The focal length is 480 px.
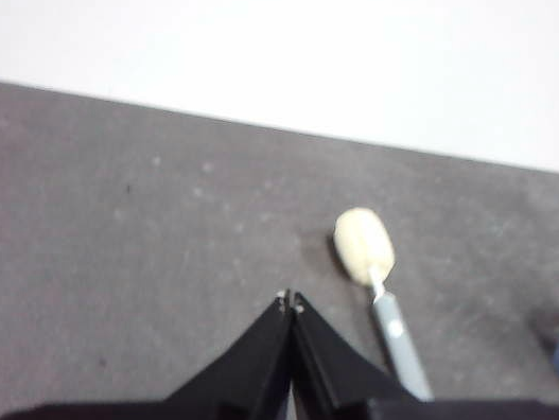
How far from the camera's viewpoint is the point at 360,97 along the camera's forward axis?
0.82 m

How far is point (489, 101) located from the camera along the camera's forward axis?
87.0 cm

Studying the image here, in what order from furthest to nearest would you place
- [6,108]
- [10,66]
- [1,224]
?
[10,66] > [6,108] > [1,224]

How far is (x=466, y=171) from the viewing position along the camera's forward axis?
879 mm

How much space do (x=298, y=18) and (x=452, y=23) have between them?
0.844ft

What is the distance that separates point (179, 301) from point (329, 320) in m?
0.13

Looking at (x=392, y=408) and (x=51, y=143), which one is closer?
(x=392, y=408)

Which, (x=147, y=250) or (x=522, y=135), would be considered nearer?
(x=147, y=250)

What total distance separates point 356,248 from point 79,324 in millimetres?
257

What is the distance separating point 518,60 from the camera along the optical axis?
83.9cm

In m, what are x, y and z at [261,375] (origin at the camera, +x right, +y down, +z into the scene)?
(-0.003, 0.030, 0.087)

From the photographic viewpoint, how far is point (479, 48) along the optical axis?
0.81 m

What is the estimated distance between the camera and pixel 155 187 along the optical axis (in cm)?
55.6

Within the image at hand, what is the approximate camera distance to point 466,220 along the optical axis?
0.69 meters

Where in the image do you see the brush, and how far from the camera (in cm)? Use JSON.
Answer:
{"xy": [371, 276], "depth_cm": 46.6}

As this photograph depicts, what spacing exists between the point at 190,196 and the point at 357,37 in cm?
40.5

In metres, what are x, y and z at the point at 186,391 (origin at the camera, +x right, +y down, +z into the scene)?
(-0.016, 0.031, 0.082)

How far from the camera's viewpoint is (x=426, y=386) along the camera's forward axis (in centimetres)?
36.6
